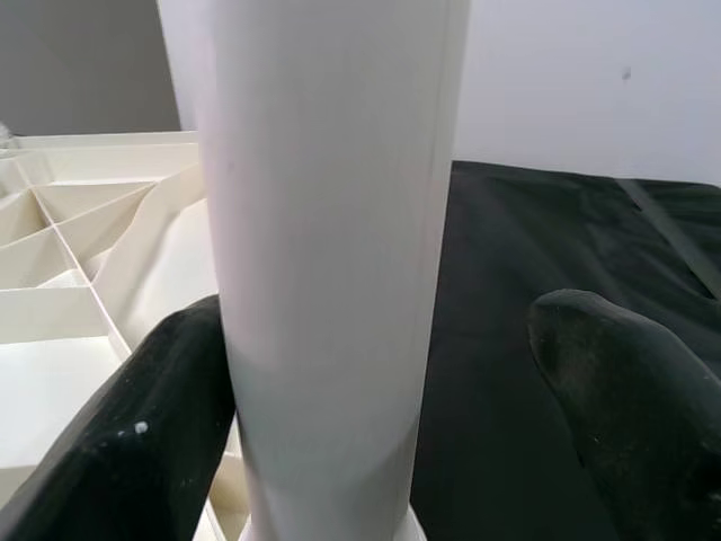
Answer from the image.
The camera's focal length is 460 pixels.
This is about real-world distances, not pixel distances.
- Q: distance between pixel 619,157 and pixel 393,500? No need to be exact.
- 46 cm
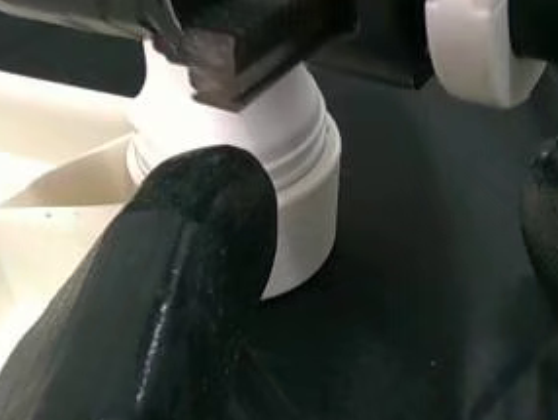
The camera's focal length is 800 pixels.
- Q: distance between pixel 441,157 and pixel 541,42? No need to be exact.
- 14 cm
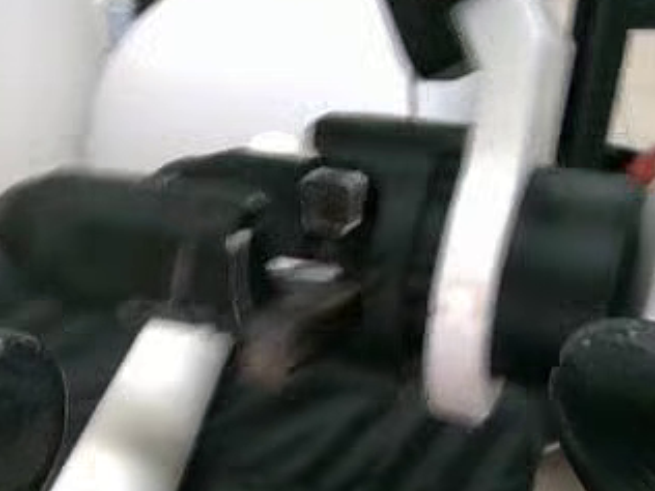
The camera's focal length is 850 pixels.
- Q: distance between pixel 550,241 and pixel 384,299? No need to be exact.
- 3 cm
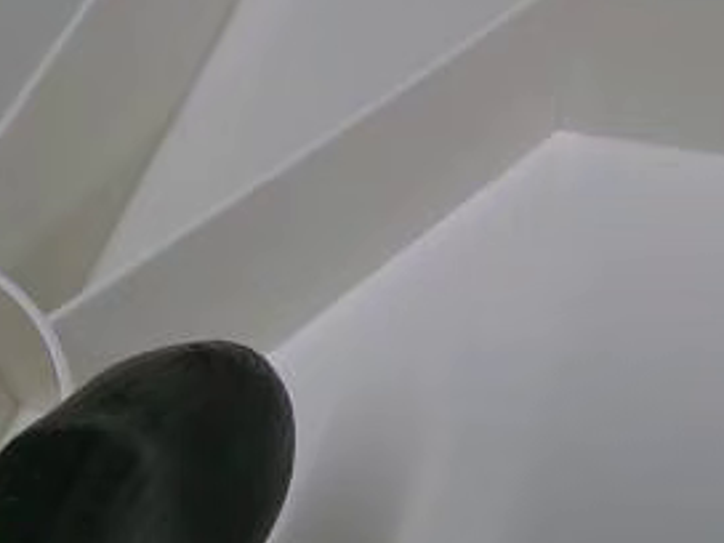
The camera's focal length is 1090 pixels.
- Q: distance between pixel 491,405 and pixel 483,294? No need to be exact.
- 2 cm
